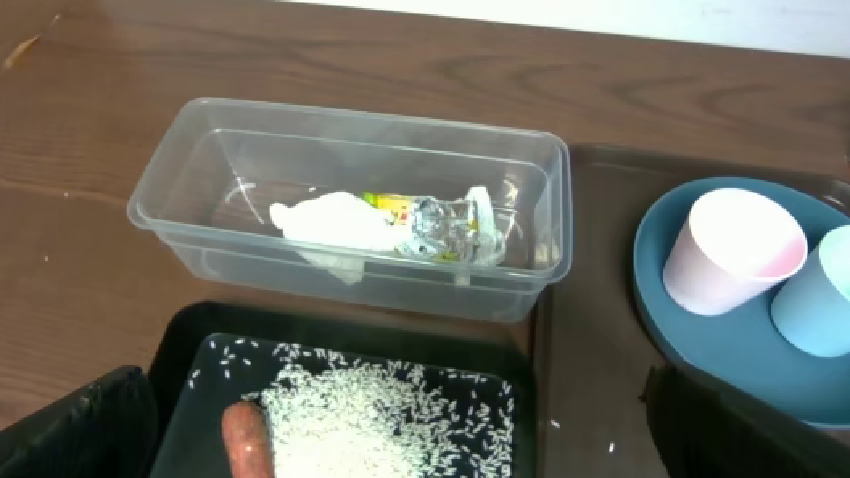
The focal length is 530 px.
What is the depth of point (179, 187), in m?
0.43
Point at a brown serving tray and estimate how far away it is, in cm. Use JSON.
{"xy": [598, 356], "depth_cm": 40.1}
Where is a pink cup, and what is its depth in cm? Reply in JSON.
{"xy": [741, 243], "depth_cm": 37.9}
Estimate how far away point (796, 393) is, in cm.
37.3
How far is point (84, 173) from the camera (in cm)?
52.7
